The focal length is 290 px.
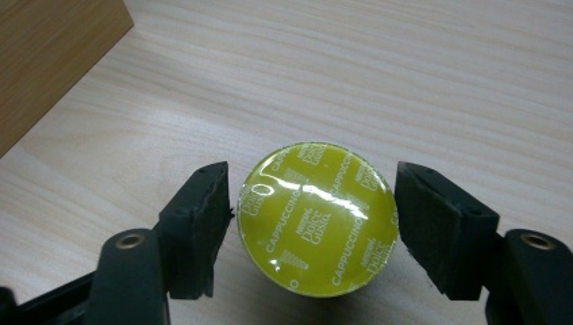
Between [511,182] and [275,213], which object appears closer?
[275,213]

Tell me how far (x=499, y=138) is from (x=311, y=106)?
100 mm

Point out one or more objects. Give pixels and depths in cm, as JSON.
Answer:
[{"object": "yellow capsule", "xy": [315, 218], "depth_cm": 8.1}, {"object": "counter", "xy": [406, 75], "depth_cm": 17.5}]

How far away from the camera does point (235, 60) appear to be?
180 mm

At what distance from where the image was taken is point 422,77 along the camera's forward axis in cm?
17.4

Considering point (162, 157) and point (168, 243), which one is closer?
point (168, 243)

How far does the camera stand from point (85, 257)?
12.1 centimetres

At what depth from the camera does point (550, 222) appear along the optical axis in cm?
13.1

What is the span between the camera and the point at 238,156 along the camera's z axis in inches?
5.76

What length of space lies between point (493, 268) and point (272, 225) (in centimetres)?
5.3

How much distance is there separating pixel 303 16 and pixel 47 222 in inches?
7.38

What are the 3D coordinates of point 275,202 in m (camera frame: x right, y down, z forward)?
(-0.003, 0.011, 0.083)

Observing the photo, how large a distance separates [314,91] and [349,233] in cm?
10.7

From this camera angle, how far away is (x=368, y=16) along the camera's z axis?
0.203 m

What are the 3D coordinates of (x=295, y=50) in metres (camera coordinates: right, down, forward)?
(0.006, -0.070, 0.185)

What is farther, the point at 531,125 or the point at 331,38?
the point at 331,38

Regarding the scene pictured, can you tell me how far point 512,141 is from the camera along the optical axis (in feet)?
0.500

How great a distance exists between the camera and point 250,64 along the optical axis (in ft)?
0.585
